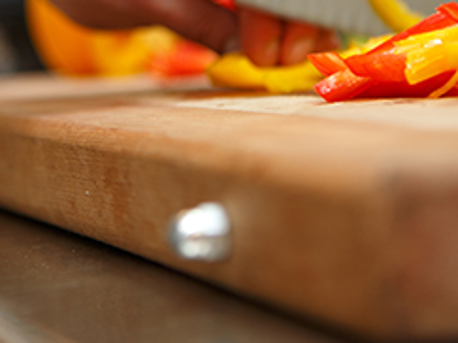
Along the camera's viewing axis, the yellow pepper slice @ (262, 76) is 73.1 cm out.
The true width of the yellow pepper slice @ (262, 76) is 1.2 cm.
